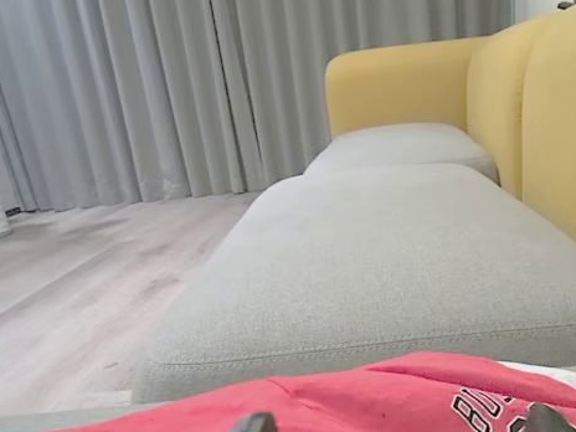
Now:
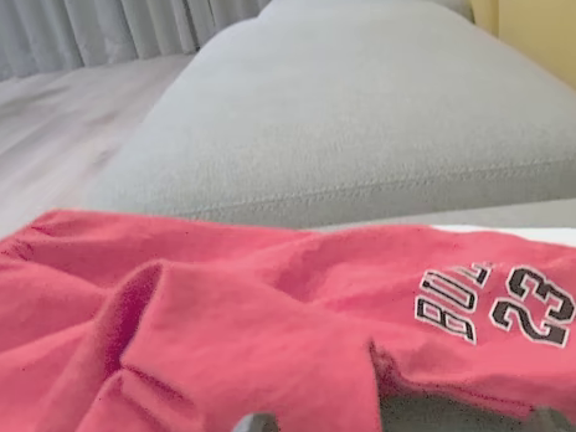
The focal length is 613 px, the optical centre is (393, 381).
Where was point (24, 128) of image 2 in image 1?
[82, 255]
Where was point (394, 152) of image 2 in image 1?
[430, 310]
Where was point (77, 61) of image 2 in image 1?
[136, 197]
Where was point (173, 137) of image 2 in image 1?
[232, 288]
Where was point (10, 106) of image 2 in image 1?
[71, 233]
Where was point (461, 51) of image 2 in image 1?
[489, 216]
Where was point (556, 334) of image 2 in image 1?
out of view
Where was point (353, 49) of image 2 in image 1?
[392, 210]
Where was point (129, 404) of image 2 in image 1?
out of view
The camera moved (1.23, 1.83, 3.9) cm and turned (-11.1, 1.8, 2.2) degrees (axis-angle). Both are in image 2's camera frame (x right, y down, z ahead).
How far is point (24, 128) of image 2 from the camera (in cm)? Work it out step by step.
Same point in image 1: (82, 255)
Lens distortion: too large to triangulate
Estimated depth: about 226.7 cm
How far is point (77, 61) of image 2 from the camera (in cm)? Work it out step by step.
Same point in image 1: (136, 197)
Lens distortion: small
Corrected for the turn = (136, 197) rotated by (11.1, -1.8, -2.2) degrees = (81, 66)
Shift in y = 66 - 61 = 5 px, too small to triangulate
Estimated depth: about 322.9 cm
